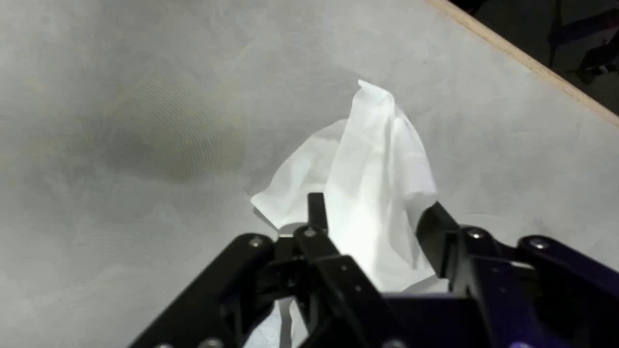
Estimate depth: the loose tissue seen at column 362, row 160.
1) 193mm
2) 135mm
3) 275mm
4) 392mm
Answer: 1)
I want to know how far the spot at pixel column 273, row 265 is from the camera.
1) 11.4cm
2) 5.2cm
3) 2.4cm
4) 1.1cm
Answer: 1)
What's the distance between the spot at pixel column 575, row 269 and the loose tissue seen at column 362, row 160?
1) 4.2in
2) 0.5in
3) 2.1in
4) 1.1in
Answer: 1)
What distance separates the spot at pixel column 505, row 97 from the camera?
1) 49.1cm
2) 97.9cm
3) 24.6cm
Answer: 3)
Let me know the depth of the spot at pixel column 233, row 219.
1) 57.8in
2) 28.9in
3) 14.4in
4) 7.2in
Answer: 4)
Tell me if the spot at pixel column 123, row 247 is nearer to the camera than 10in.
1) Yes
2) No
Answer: 1)
